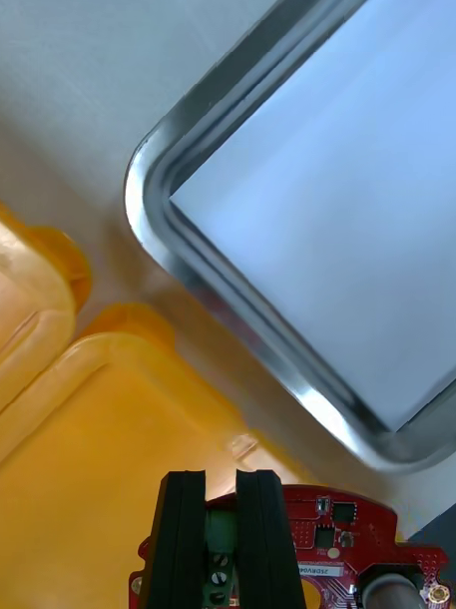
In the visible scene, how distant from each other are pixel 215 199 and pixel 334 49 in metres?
0.096

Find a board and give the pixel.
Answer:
(332,532)

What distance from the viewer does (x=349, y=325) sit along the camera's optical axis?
242 millimetres

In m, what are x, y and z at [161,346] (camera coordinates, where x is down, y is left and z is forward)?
(0.018, 0.029, 0.168)

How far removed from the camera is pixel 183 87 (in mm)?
195

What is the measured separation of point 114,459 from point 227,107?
0.220 meters

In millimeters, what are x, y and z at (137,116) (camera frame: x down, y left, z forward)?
(-96, 46, 197)

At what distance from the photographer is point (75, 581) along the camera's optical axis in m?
0.283

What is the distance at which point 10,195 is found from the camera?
0.662 ft

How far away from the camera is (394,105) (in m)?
0.207

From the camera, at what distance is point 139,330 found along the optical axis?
17.3 centimetres

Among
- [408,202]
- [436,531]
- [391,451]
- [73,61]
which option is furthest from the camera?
[436,531]

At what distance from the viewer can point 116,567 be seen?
0.928 ft

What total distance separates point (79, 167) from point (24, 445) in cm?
17.4

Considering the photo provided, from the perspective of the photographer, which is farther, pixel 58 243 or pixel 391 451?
pixel 391 451

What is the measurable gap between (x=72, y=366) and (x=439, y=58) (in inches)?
9.35

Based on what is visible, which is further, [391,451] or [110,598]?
[110,598]

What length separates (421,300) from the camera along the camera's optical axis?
24.3cm
